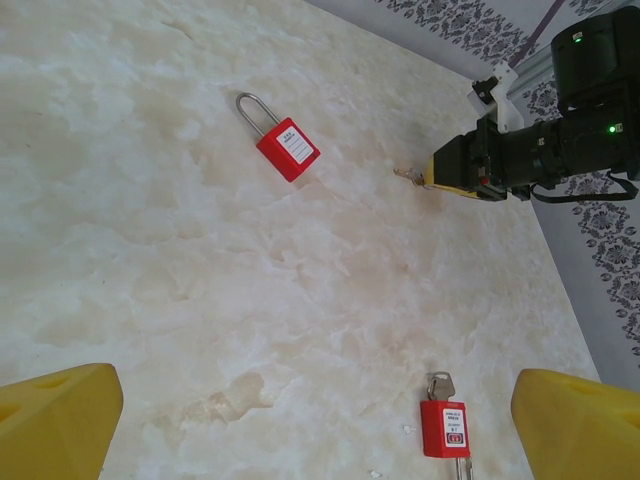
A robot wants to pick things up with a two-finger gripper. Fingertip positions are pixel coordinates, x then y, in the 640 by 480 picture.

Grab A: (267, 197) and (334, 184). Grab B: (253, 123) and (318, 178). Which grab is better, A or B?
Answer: B

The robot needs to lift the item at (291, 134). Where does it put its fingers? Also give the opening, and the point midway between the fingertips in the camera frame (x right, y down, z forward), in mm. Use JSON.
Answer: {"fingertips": [[260, 125], [310, 180]], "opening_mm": 67, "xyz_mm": [-25, -82, 360]}

